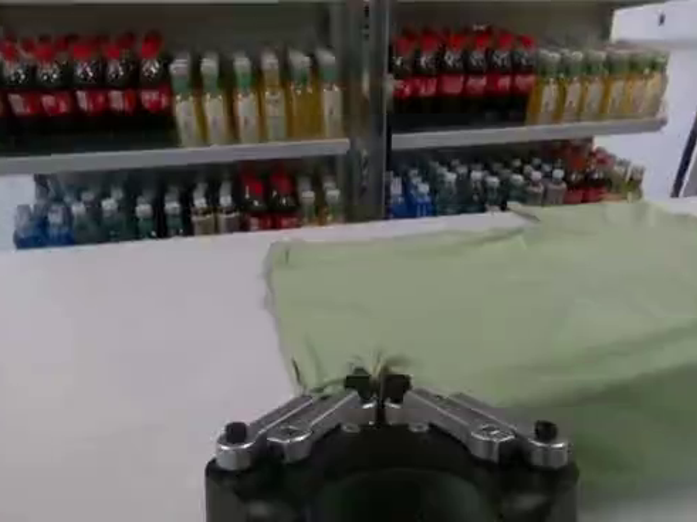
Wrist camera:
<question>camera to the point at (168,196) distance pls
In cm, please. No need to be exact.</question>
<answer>Roughly 130 centimetres.</answer>
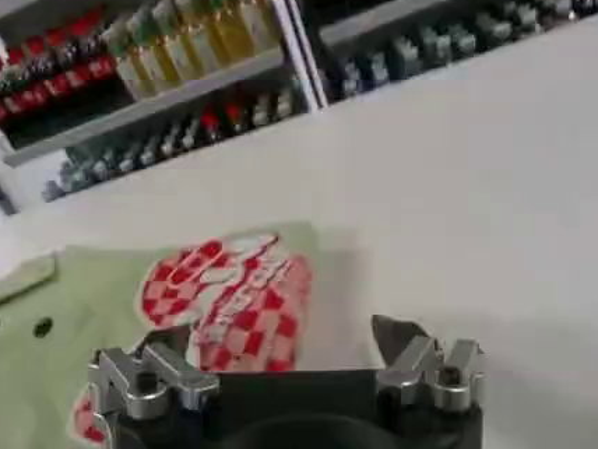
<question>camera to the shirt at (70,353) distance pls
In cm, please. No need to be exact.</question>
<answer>Roughly 31 centimetres.</answer>
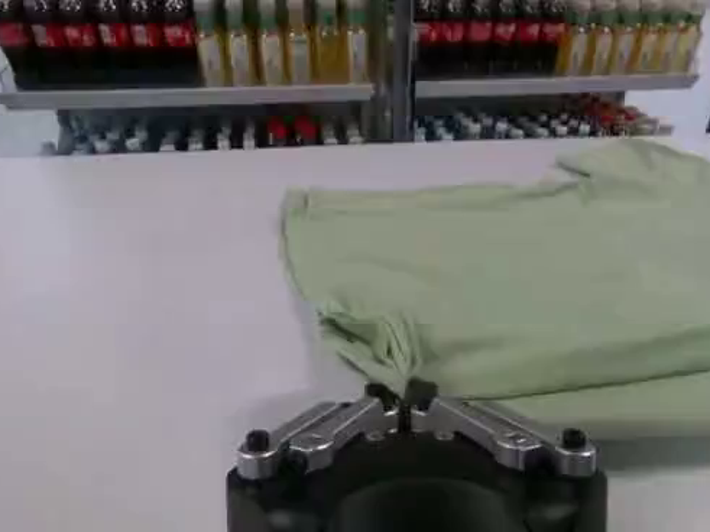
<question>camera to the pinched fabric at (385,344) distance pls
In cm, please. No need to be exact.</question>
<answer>Roughly 28 centimetres.</answer>
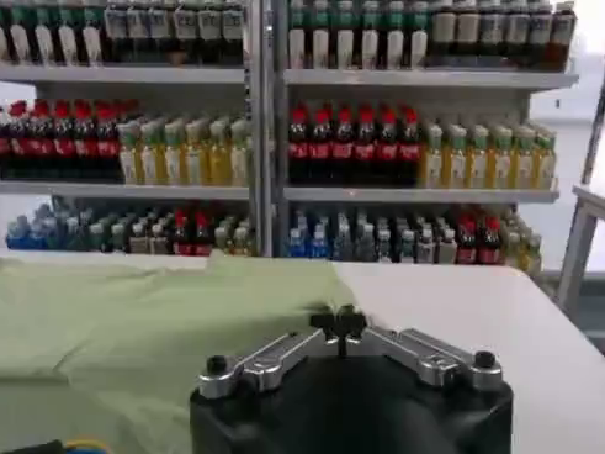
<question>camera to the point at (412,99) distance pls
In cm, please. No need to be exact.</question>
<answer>Roughly 151 centimetres.</answer>
